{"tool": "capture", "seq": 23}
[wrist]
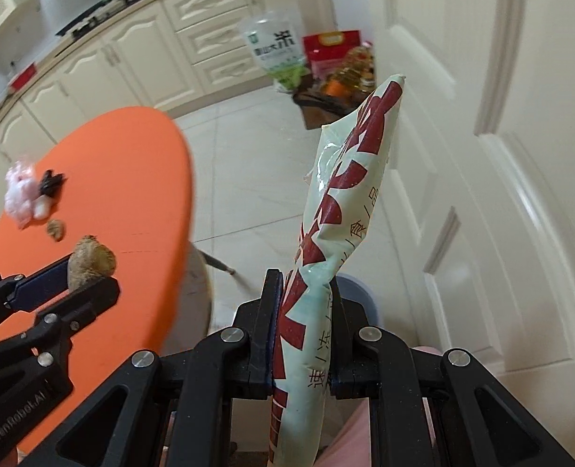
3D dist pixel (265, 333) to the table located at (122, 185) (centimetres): 30
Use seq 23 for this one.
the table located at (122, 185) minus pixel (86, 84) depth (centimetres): -102
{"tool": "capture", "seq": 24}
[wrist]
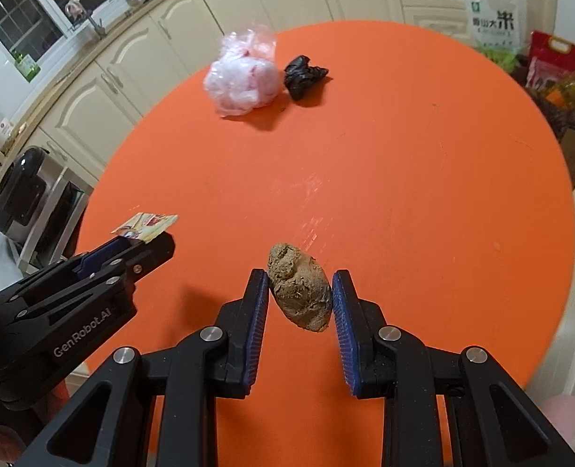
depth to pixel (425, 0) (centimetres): 97
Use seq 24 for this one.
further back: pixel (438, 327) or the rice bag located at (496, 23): rice bag located at (496, 23)
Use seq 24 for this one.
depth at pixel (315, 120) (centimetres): 27
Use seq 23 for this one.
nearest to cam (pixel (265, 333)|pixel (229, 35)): pixel (265, 333)
